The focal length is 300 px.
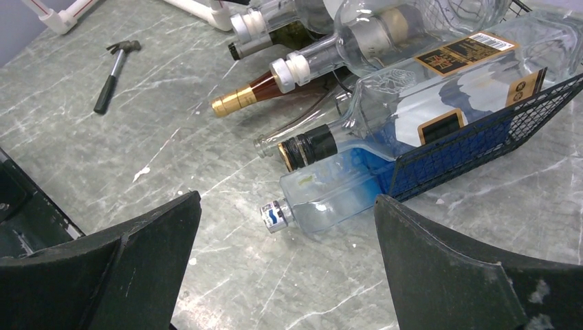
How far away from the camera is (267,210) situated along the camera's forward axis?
341 millimetres

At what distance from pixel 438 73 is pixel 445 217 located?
201 millimetres

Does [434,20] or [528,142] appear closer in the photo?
[434,20]

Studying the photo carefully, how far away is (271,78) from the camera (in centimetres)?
42.8

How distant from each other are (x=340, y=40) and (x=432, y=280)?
26.4 centimetres

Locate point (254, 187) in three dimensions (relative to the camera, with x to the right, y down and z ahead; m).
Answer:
(-0.061, 0.034, 0.432)

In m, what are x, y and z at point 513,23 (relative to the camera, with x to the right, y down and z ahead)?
(0.200, -0.129, 0.271)

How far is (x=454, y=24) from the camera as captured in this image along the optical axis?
0.291m

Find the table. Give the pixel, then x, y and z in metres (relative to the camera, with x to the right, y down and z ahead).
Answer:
(234,254), at (-0.084, 0.122, 0.398)

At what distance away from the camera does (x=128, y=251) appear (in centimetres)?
8.9

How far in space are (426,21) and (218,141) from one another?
0.330 metres

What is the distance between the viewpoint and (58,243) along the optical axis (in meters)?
0.452

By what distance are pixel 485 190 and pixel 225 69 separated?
45.2cm

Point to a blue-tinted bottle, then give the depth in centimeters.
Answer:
(331, 196), 32.5 centimeters

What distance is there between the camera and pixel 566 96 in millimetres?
297

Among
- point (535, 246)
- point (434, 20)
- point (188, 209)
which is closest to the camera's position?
point (188, 209)

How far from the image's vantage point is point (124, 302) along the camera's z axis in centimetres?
8.7

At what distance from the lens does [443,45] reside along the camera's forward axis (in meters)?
0.277

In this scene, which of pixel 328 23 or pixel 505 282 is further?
pixel 328 23
